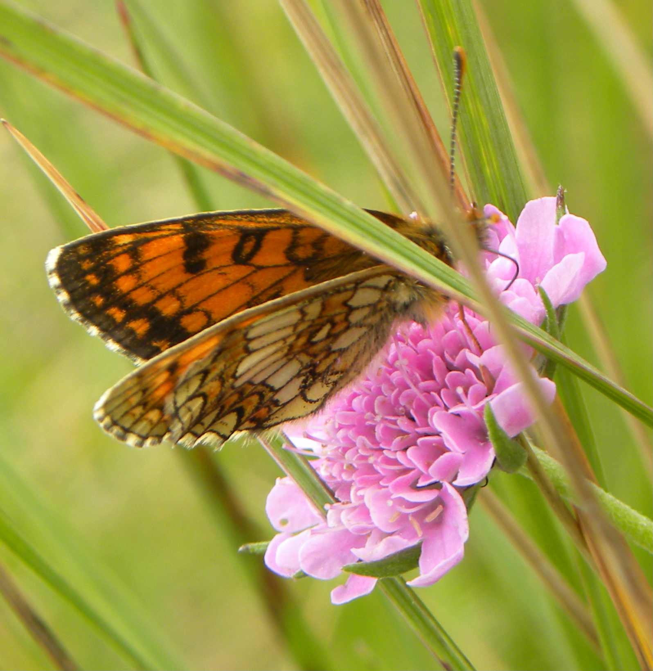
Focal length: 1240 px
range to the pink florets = 66 mm
